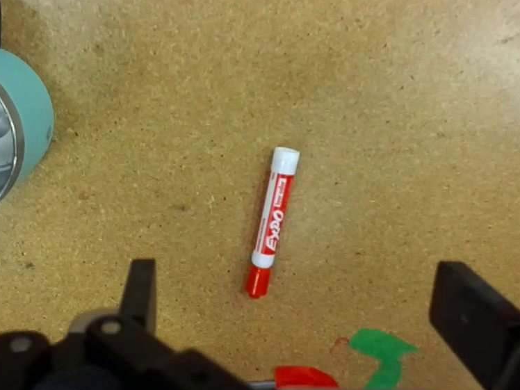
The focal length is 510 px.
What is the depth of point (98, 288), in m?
0.403
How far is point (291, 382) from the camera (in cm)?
44.3
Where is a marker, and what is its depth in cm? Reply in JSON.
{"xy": [283, 164], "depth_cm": 36.3}
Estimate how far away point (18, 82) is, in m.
0.285
